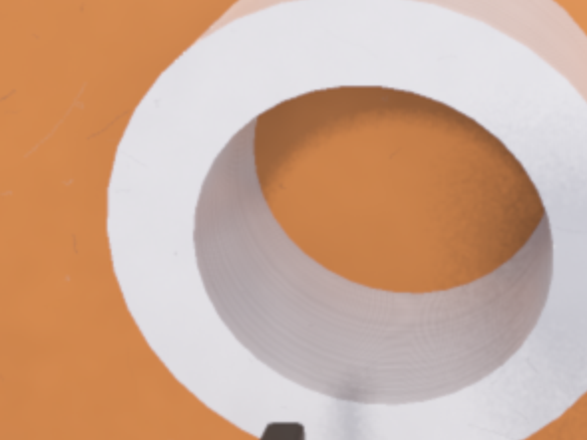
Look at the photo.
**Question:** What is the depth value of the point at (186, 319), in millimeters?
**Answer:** 243

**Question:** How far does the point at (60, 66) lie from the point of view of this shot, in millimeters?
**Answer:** 276

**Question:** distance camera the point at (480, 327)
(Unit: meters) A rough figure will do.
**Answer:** 0.25

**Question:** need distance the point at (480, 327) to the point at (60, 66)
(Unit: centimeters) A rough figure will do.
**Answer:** 12

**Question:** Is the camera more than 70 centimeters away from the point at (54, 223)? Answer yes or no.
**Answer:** No

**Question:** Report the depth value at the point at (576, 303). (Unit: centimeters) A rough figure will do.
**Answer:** 22

